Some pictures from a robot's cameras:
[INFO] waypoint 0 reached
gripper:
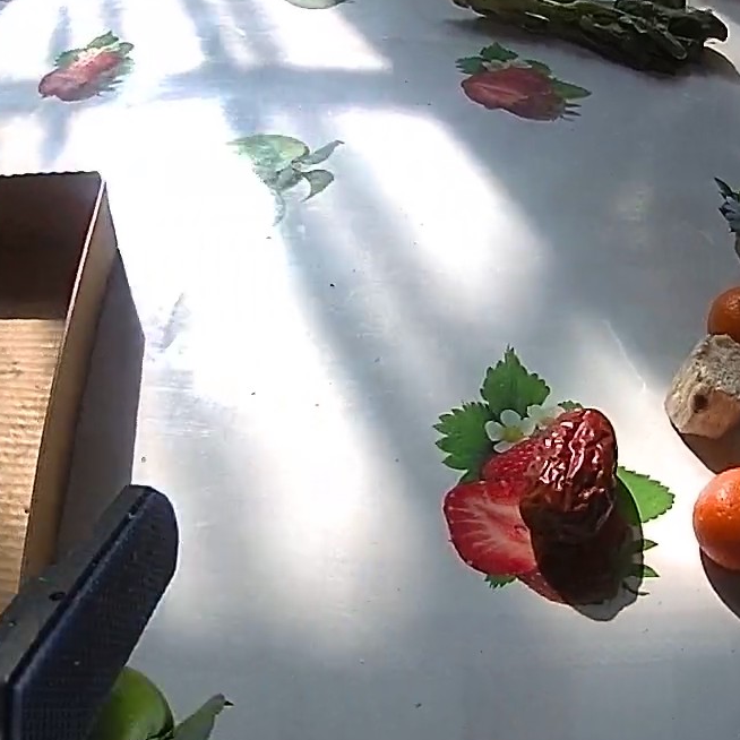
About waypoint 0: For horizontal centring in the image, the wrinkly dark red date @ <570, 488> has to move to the left.
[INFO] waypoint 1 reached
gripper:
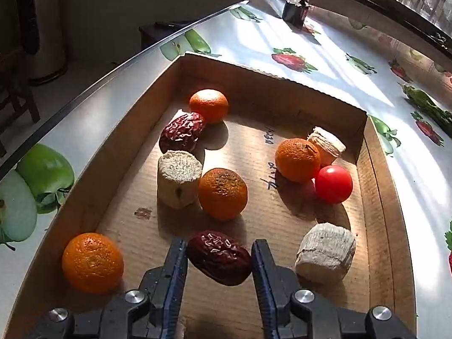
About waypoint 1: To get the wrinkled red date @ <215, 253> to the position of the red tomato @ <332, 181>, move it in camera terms 8.3 centimetres to the right, 3.0 centimetres up and 6.7 centimetres forward.
